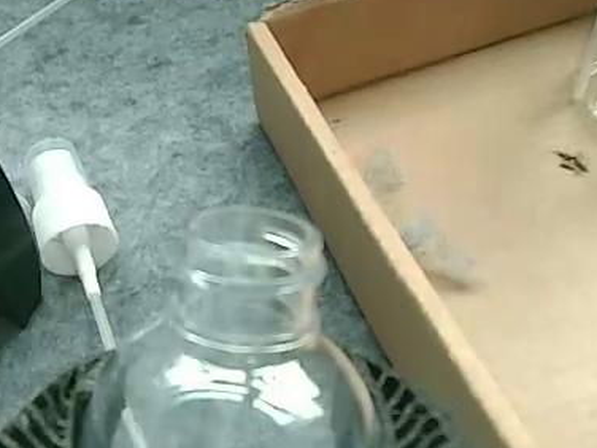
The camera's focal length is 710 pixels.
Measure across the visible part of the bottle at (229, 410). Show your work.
Actual span ≈ 4.1 cm
Endpoints: (88, 410), (375, 410)
Span in the image = 375 - 88 = 287 px
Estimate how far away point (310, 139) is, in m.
0.190
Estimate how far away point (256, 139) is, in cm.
24.3
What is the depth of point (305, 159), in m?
0.201
